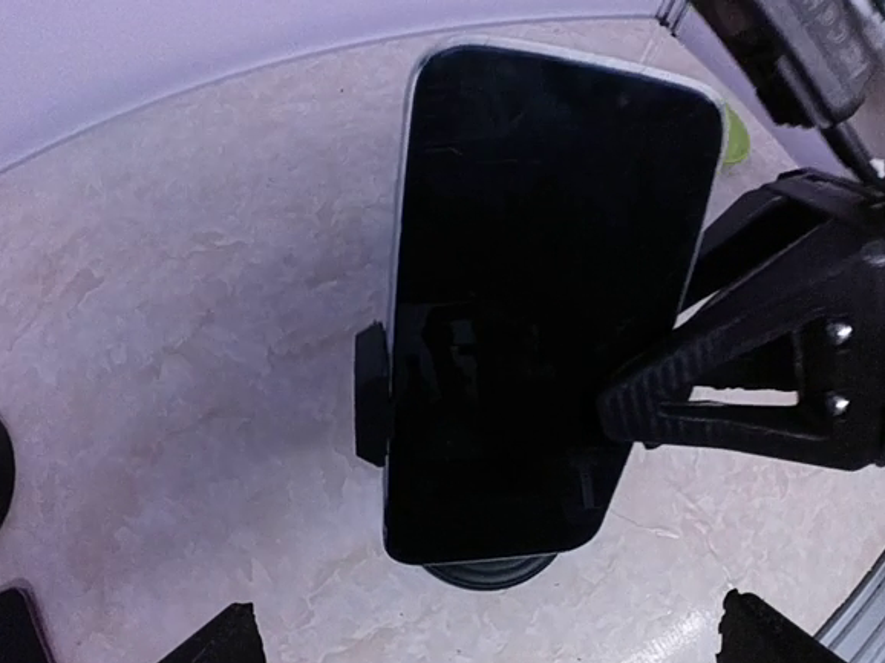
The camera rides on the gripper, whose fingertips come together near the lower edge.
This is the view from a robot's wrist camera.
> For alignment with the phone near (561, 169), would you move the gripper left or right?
right
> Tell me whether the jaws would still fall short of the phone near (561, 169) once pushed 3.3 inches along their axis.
no
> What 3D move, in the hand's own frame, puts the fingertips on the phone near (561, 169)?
right by 0.6 inches, then up by 3.0 inches, then forward by 1.9 inches
